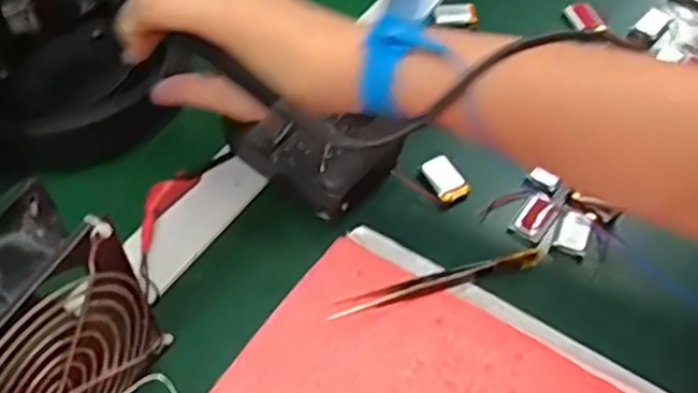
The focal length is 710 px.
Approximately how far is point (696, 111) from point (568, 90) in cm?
5.4

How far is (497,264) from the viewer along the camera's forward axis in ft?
1.27

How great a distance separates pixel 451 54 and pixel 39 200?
19.4cm

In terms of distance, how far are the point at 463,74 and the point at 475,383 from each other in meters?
0.15

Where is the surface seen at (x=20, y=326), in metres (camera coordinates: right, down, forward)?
(-0.120, 0.048, 0.258)

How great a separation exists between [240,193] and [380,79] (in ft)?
0.41

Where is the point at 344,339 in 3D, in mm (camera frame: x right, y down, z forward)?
(-2, 73, 362)

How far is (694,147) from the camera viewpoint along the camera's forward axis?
0.993 ft

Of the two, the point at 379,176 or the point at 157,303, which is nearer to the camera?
the point at 157,303

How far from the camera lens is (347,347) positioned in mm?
360

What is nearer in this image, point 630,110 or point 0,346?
point 0,346

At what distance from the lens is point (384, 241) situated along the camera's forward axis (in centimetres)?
40.8

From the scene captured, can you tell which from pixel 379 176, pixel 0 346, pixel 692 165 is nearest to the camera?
pixel 0 346

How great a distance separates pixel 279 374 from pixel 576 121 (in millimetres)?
187

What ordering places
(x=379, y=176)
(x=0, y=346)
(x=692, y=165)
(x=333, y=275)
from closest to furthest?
(x=0, y=346), (x=692, y=165), (x=333, y=275), (x=379, y=176)

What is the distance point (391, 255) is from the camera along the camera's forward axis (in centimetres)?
39.9

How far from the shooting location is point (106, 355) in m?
0.31

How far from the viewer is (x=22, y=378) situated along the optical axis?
26.3 cm

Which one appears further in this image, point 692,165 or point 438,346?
point 438,346

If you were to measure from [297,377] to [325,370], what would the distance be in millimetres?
14

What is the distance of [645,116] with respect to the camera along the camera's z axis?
31.3 centimetres

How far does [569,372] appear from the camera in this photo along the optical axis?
0.35m

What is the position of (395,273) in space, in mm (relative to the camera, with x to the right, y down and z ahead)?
(25, 42, 386)
